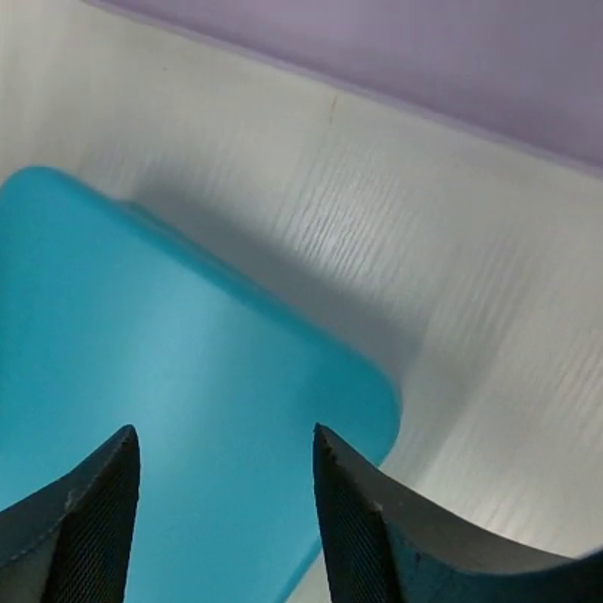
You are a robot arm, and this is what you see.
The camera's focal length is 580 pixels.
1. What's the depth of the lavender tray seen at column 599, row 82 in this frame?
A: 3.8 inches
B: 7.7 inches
B
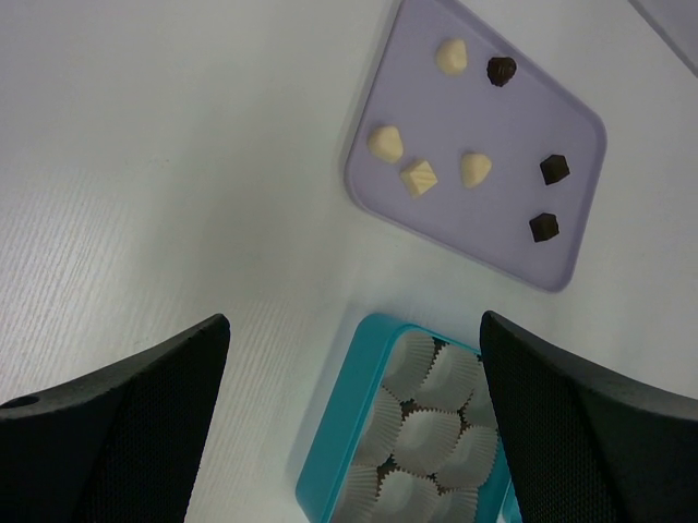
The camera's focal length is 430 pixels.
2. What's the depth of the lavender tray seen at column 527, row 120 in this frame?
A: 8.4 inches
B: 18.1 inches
B
